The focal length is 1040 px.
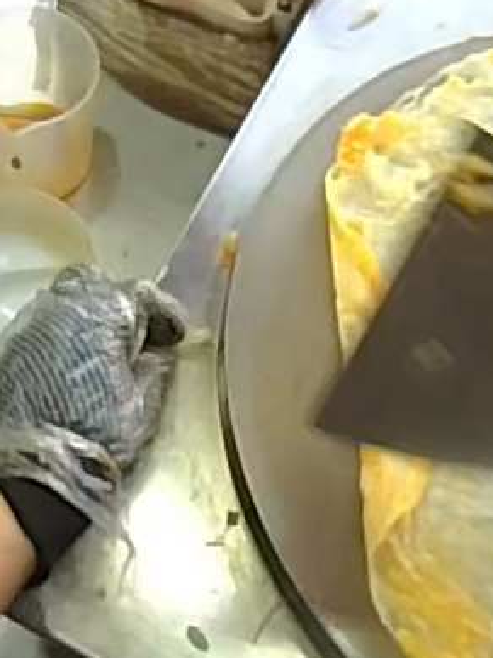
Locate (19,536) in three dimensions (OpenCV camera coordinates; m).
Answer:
(-0.086, 0.078, 0.393)

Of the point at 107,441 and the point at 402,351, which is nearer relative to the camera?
the point at 402,351

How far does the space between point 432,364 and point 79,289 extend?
20.4 cm

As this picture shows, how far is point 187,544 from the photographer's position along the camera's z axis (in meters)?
0.485

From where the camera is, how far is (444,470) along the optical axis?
1.591 ft

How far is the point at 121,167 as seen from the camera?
0.853m

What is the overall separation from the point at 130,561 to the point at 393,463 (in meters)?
0.123

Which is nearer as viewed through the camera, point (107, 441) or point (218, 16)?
point (107, 441)

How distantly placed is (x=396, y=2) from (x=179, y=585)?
0.363 metres

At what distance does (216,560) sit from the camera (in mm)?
485

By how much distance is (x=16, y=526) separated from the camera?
0.394 m

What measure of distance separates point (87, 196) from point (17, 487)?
1.587 feet

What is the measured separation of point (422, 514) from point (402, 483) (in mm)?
18

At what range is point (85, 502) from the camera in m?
0.401

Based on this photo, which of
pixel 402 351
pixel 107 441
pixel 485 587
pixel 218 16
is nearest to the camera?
pixel 402 351

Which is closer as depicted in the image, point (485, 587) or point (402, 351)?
point (402, 351)

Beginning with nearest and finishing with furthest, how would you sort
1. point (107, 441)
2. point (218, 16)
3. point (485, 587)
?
point (107, 441) < point (485, 587) < point (218, 16)

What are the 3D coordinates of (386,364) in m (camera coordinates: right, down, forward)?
(0.039, 0.009, 0.305)

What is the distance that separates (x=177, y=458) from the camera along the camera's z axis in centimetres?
50.5

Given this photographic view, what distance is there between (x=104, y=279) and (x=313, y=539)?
0.489 ft

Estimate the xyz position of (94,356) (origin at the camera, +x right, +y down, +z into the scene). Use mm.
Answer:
(-64, 11, 435)

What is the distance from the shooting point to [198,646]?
47.0cm

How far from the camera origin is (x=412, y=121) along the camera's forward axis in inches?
21.40
